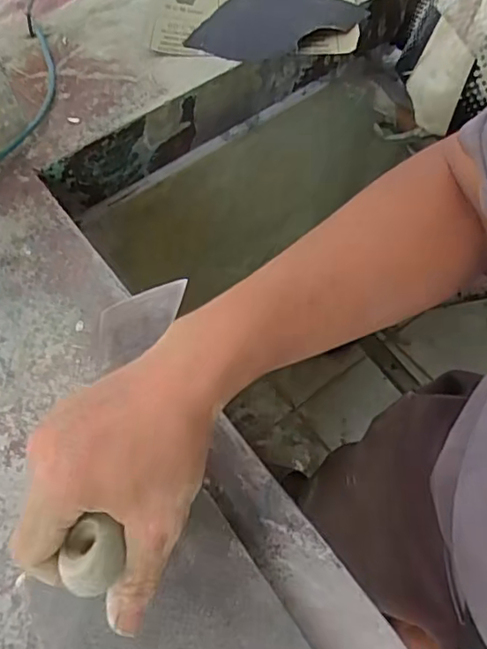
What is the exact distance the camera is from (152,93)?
0.517 m

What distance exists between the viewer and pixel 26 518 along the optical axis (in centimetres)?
25.3

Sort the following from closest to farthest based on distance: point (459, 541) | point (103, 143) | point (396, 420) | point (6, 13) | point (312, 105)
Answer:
point (459, 541)
point (103, 143)
point (396, 420)
point (312, 105)
point (6, 13)

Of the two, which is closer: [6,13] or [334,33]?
[334,33]

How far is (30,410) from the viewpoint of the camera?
375mm

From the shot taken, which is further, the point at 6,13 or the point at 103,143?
the point at 6,13

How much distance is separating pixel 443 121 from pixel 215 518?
0.477 meters

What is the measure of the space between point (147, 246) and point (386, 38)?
0.408 metres

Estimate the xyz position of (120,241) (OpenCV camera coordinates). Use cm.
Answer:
(-16.1, -11.0, 71.4)

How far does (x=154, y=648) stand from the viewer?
0.989 ft

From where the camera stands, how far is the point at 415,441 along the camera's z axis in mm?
565

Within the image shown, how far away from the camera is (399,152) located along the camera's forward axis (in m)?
0.872

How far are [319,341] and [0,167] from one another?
1.135 feet

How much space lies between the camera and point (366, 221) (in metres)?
0.303

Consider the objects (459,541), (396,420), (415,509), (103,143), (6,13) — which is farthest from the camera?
(6,13)

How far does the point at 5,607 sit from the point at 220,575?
12.1 cm

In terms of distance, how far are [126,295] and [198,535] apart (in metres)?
0.176

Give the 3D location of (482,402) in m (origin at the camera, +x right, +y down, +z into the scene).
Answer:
(0.126, 0.040, 0.309)

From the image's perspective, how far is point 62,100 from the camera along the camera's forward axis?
1.712ft

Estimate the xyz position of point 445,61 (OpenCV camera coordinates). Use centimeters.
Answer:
(20.6, -26.9, 55.2)

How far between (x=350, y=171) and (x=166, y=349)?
0.685 m

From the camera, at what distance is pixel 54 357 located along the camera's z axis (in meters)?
0.394

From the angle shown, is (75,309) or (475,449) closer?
(475,449)
